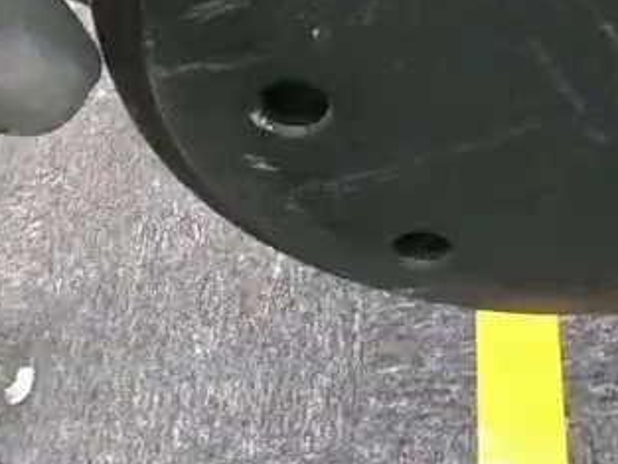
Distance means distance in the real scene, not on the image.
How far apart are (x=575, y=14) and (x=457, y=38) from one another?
1.1cm

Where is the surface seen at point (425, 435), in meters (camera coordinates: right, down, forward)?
(0.099, 0.182, 0.796)

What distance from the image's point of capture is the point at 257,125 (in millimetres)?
108

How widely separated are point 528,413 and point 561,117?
685mm

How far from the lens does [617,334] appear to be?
76.1 centimetres

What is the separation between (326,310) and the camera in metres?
0.923

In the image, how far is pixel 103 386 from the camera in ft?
3.282

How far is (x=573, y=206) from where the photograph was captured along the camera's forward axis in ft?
0.377

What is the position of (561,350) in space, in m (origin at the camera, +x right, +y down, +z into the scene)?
(0.201, 0.100, 0.770)

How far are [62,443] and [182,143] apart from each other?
3.106 ft

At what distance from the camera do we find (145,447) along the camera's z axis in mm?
928

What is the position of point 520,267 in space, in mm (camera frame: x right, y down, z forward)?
(28, 5, 127)

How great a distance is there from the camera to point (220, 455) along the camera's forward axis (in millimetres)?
881

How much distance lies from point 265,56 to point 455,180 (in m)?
0.030

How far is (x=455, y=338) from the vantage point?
84.0 centimetres

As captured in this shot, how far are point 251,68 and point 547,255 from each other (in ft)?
0.162

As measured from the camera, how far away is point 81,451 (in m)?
0.959
